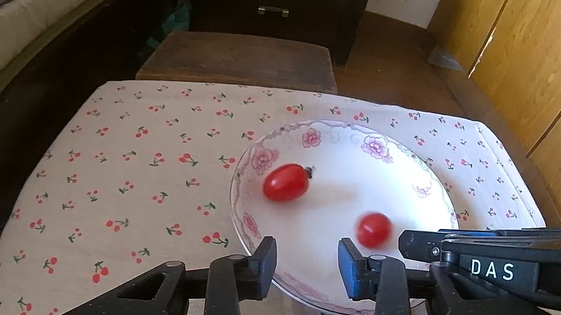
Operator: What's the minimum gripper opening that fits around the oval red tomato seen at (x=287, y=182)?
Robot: It's about 3.5 cm across.
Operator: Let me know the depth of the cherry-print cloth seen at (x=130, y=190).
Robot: 21.2 cm from the camera.
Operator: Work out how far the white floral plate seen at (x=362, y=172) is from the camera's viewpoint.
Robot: Approximately 27.3 cm.
